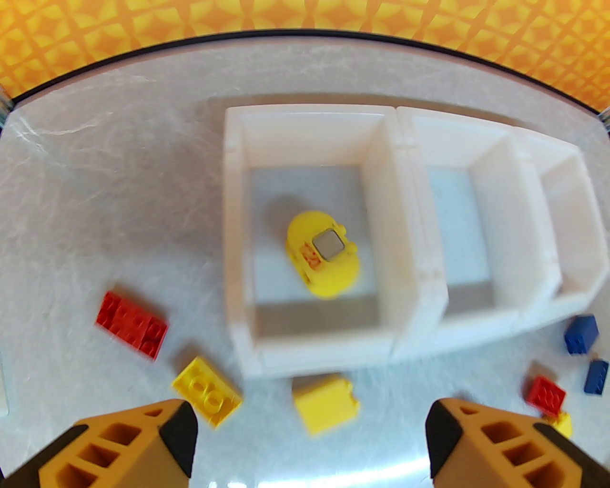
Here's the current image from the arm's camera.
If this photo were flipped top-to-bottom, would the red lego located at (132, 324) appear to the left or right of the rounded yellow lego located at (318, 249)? left
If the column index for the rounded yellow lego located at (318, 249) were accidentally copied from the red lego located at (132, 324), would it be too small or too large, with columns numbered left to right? too small
